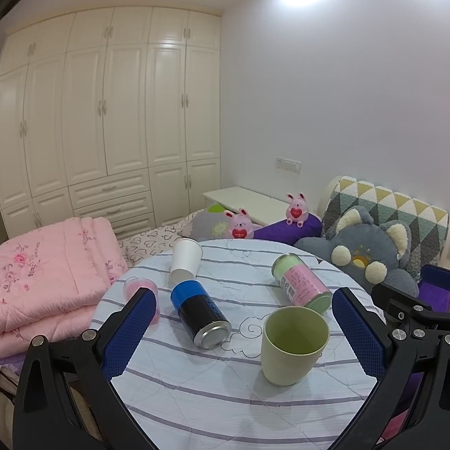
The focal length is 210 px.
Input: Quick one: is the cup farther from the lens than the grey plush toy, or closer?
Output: closer
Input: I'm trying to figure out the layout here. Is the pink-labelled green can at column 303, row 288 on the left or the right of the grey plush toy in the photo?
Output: left
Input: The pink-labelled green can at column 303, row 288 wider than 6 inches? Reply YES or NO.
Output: NO
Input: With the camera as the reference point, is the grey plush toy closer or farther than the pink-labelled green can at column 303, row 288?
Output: farther
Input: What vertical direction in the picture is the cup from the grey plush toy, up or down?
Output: down
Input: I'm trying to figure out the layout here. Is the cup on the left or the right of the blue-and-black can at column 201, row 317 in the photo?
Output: right
